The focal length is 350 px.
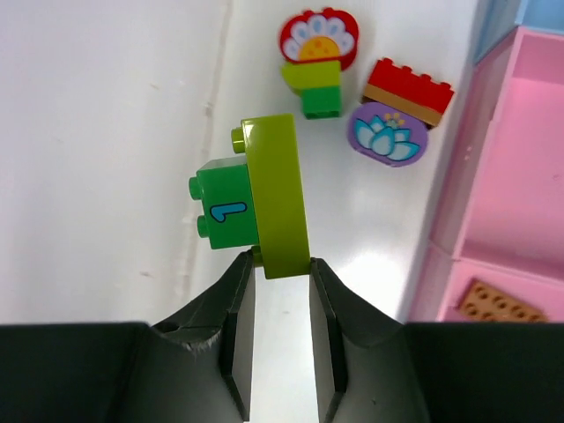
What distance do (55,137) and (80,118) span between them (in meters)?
0.03

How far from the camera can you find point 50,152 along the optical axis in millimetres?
339

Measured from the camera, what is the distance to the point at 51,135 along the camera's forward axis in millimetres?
337

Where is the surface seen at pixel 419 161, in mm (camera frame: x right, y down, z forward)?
(111, -46, 291)

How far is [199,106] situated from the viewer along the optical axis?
0.31m

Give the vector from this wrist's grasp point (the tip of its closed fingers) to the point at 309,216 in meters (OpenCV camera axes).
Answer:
(0.022, -0.021, 0.162)

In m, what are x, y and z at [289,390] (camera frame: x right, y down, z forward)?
(0.001, 0.167, 0.330)

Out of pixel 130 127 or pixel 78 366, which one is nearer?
pixel 78 366

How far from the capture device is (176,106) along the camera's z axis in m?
0.32

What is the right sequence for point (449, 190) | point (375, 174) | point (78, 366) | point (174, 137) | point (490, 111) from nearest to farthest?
point (78, 366), point (490, 111), point (449, 190), point (375, 174), point (174, 137)

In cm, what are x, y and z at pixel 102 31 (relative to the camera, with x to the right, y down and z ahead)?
(-17.3, -17.2, 32.0)

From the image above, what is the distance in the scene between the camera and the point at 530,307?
28.0 cm

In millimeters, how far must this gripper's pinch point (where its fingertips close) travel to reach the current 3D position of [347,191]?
169

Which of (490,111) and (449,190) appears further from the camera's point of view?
(449,190)

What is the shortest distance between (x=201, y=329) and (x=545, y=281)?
24.0 cm

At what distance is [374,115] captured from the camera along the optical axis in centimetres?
26.6

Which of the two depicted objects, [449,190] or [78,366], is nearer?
[78,366]

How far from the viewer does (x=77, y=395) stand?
0.098ft

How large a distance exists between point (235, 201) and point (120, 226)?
25.2 centimetres

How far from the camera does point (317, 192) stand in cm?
30.8

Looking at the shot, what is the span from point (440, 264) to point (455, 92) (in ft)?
0.47

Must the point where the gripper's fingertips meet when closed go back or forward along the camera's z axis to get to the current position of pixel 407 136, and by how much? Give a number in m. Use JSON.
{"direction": "forward", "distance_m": 0.114}

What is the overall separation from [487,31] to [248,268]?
0.27 m

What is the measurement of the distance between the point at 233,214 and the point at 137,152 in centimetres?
23.9

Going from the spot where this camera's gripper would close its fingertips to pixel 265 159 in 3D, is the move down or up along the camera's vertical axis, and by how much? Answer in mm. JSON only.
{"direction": "up", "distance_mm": 42}

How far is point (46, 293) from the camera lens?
13.95 inches

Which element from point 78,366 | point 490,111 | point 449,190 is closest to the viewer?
point 78,366
